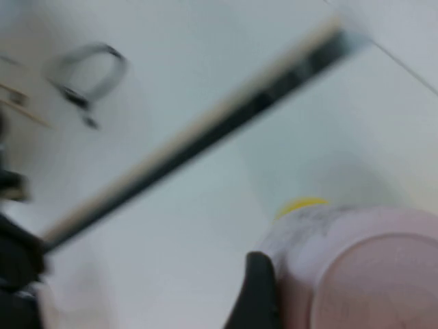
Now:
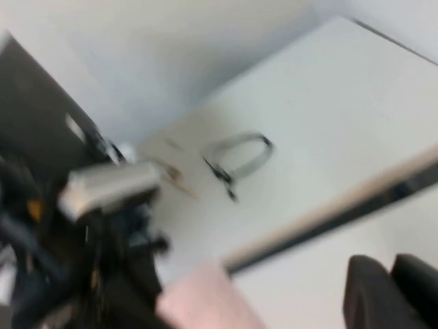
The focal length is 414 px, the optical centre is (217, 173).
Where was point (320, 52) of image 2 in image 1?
out of view
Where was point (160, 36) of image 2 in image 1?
out of view
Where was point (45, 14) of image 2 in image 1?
out of view
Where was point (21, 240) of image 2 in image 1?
out of view
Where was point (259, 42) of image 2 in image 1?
out of view
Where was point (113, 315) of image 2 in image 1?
moved
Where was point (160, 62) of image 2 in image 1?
out of view
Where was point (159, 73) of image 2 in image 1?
out of view
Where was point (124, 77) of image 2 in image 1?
out of view
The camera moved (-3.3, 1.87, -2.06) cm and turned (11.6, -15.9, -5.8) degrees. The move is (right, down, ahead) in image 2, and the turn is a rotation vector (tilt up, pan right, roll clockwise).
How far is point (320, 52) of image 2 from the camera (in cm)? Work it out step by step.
In image 1: out of view, so can't triangulate
Depth ≈ 104.1 cm
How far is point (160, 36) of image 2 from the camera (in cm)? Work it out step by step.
In image 1: out of view, so can't triangulate
Depth ≈ 109.7 cm
